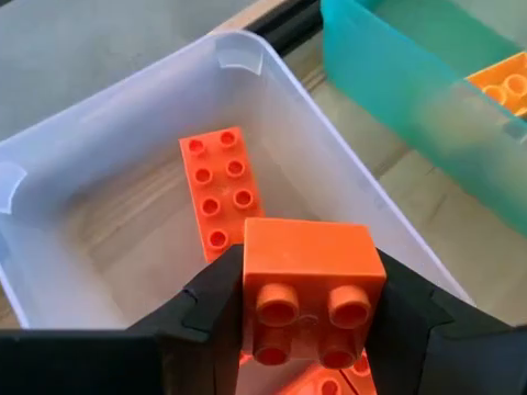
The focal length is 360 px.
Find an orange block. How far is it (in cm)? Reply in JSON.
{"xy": [313, 267], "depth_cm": 7.9}
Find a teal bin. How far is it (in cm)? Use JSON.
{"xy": [405, 45], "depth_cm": 15.1}
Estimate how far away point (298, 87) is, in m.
0.139
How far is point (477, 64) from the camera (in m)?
0.226
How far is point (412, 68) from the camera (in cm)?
15.9
